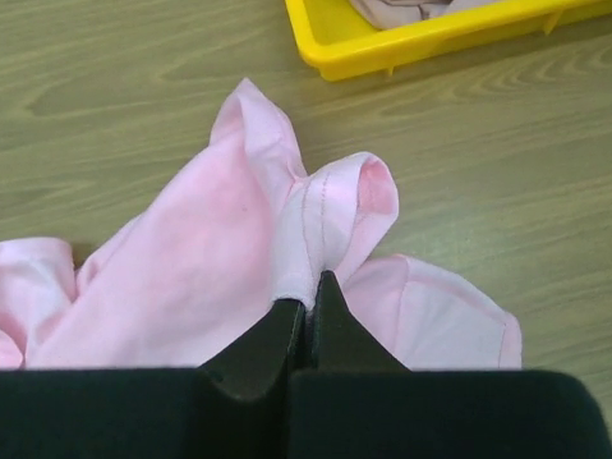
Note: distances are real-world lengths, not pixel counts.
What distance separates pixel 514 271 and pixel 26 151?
0.375 m

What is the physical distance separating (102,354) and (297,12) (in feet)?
0.833

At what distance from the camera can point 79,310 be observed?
0.329 meters

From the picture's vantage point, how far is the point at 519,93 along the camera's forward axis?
1.210ft

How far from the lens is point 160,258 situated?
339 mm

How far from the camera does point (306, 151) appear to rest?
0.374m

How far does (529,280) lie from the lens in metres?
0.345

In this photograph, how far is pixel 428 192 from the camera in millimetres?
361

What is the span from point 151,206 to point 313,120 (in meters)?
0.133

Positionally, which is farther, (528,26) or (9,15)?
(9,15)

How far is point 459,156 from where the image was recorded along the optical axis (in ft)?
1.194

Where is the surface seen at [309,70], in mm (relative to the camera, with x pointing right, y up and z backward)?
(3, 123, -385)

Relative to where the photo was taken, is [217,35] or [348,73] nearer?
[348,73]

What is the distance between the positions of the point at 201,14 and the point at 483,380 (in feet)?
1.381

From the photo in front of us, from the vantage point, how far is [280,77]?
386 mm

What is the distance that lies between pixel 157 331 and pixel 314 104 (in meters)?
0.198

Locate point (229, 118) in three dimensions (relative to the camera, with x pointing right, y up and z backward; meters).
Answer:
(-0.051, 0.074, -0.336)

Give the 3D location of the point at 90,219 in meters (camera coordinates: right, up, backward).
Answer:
(-0.159, 0.008, -0.378)

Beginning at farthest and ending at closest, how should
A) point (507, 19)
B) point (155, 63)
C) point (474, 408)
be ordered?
point (155, 63) → point (507, 19) → point (474, 408)

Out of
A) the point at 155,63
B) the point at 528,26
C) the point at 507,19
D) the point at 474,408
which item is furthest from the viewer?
the point at 155,63

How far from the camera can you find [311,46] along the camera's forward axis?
0.321m

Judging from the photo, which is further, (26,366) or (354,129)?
(354,129)

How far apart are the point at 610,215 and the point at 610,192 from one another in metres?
0.017
